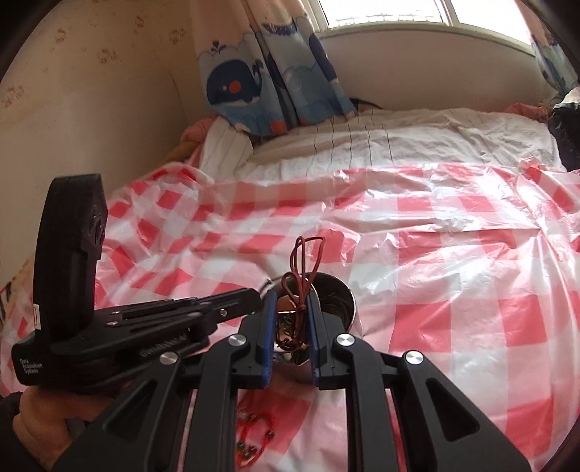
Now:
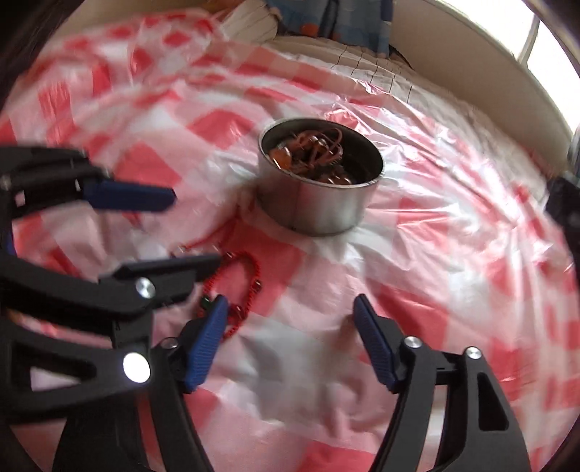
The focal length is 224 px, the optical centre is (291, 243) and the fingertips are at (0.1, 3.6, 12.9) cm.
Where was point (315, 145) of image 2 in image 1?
[296, 311]
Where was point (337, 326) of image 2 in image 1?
[336, 454]
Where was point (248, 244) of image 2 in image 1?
[267, 405]
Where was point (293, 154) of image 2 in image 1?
[284, 324]
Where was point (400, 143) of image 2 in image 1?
[389, 234]
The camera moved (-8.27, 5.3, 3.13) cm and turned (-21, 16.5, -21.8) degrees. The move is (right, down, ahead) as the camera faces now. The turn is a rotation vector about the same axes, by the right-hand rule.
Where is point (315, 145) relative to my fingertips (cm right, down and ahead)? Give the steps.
In image 1: (296, 311)
Lens distortion: small
Corrected for the turn = (296, 311) rotated by (21, -16.5, 21.8) degrees = (221, 214)
Parallax in x = 221 − 315 = -94 px
Pixels from centre = 221 − 291 = -70 px
Depth = (focal length × move right − pixels from centre × move ahead) / parallax = (224 × (-8.27) − (-70) × 3.13) / (-94) = (-1852.48 − (-219.1)) / (-94) = -1633.38 / (-94) = 17.4 cm
Right of the camera ≈ 2.0 cm
Down from the camera ≈ -8.2 cm
From the fingertips = (right, down, depth) − fingertips = (2.0, -8.2, 17.4) − (0.1, 3.6, 12.9) = (1.9, -11.8, 4.5) cm
Between the fingers? no
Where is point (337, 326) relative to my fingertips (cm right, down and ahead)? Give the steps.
In image 1: (336, 454)
Lens distortion: too large to triangulate
Depth by eye ≈ 12.1 cm
Right of the camera ≈ 2.6 cm
Down from the camera ≈ 4.7 cm
From the fingertips = (right, down, depth) − fingertips = (2.6, 4.7, 12.1) − (0.1, 3.6, 12.9) = (2.5, 1.1, -0.8) cm
Between the fingers? maybe
